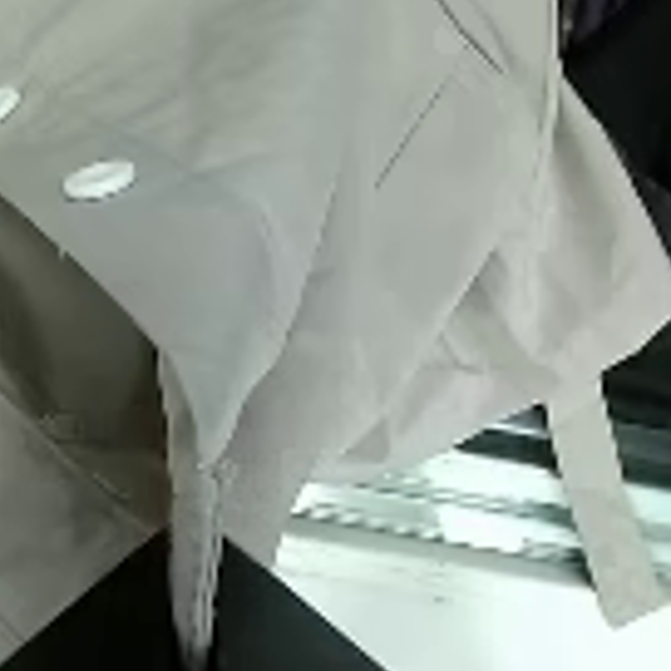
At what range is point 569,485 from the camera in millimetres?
449

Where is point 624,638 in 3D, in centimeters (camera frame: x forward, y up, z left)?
(47.4, -12.5, -11.7)

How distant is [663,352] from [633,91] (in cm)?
9.7

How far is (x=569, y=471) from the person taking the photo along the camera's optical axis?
0.447 metres

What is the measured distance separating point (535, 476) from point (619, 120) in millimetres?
134

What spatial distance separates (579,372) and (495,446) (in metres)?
0.044

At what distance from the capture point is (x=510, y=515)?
0.452 metres

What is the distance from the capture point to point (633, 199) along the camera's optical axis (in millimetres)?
402

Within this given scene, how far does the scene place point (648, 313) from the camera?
0.411 meters

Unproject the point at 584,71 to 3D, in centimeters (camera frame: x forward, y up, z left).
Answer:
(39.1, 8.5, -7.9)

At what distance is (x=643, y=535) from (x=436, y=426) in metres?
0.099

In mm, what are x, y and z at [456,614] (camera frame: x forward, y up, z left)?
(466, -114, -49)

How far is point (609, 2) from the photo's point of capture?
38.8 cm

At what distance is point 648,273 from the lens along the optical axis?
1.337 feet

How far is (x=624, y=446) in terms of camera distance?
446 millimetres

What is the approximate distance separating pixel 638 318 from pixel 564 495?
80mm

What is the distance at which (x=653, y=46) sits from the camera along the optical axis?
391 millimetres

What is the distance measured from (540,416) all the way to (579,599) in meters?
0.084
